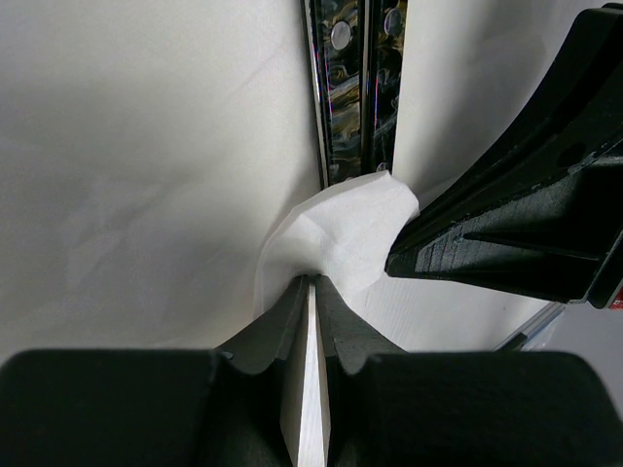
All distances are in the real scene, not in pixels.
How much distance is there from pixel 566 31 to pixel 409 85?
0.117 metres

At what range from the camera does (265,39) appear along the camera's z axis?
0.094m

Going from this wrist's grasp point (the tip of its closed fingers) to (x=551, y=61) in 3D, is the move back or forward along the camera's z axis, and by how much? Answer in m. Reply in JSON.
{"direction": "forward", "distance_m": 0.045}

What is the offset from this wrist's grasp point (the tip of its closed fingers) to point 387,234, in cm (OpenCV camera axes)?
(3.2, -1.9, 0.7)

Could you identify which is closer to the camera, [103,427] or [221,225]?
[103,427]

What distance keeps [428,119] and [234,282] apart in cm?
9.9

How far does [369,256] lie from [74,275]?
103 mm

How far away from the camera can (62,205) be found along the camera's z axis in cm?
8.3

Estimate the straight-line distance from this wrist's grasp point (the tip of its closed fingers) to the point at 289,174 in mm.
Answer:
48

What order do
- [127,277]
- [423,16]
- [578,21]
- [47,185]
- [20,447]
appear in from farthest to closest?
[578,21], [423,16], [127,277], [47,185], [20,447]

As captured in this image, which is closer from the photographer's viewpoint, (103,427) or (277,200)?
(103,427)

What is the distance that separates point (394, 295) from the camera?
8.74 inches

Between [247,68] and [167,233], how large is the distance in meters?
0.048

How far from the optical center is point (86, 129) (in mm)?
79

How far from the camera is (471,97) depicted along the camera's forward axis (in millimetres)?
164

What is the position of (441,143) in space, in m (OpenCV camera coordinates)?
(0.056, -0.042, 0.166)

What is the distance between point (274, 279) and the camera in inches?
5.28

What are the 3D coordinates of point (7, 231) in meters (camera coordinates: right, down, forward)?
(-0.064, -0.002, 0.079)

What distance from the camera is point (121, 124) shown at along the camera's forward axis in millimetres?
83

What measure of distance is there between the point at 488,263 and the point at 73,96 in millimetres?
160

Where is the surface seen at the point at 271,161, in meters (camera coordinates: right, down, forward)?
(-0.013, -0.023, 0.113)

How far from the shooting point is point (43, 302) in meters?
0.091

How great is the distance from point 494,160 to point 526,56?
0.059 meters

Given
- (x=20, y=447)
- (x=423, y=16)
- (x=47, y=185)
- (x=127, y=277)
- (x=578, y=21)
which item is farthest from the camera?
(x=578, y=21)

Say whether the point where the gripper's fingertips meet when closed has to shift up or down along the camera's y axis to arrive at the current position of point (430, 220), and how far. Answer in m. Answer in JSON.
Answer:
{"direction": "up", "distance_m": 0.025}

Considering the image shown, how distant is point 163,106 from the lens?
0.086 metres
